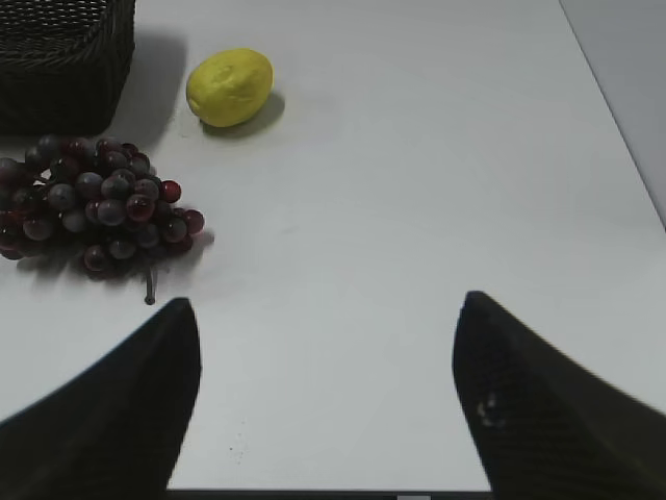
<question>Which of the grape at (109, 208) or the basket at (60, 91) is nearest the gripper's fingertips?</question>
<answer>grape</answer>
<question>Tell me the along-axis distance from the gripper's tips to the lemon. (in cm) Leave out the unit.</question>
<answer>34.5</answer>
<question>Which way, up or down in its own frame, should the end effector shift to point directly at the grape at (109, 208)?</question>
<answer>down</answer>
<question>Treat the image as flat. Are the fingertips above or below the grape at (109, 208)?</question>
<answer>below</answer>
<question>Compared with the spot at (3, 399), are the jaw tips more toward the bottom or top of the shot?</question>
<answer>top</answer>
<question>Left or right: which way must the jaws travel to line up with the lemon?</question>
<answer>left</answer>
